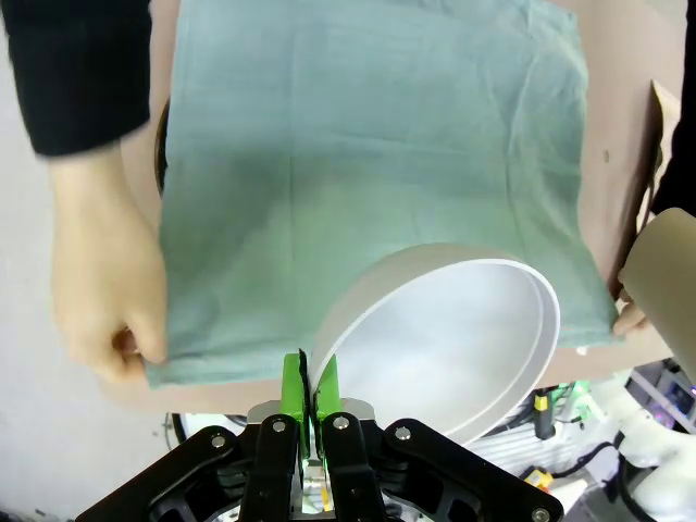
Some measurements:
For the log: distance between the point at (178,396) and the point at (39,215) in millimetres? They're about 1107 mm apart.
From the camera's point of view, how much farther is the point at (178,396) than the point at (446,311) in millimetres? About 250 mm.
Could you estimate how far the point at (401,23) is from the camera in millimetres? The depth is 304 mm.
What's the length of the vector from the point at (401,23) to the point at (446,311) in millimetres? Somewhere around 274 mm.
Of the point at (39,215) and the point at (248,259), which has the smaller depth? Going with the point at (248,259).
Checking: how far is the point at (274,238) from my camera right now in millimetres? Its depth is about 345 mm.
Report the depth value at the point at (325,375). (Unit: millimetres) About 129 mm from the camera.
